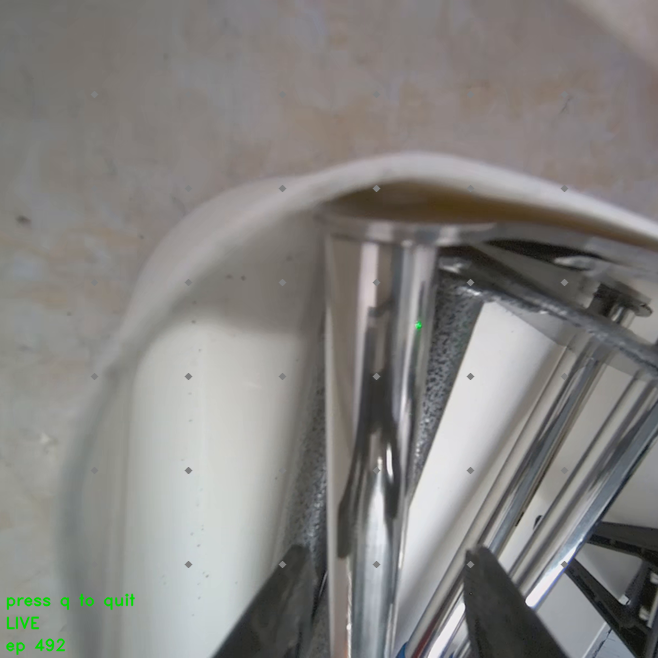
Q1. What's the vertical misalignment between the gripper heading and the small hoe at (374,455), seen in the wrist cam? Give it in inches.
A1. up 1.4

